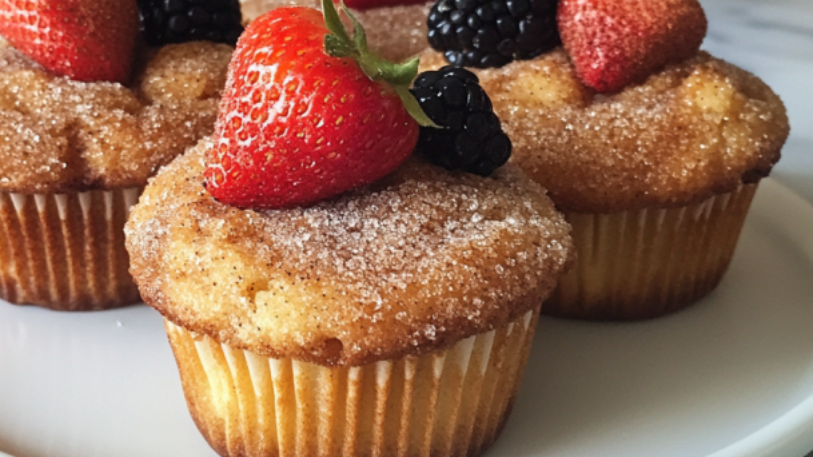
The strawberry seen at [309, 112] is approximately 0.036 metres in width.
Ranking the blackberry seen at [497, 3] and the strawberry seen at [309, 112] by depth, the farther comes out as the blackberry.
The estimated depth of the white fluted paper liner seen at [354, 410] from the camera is 0.300 metres.
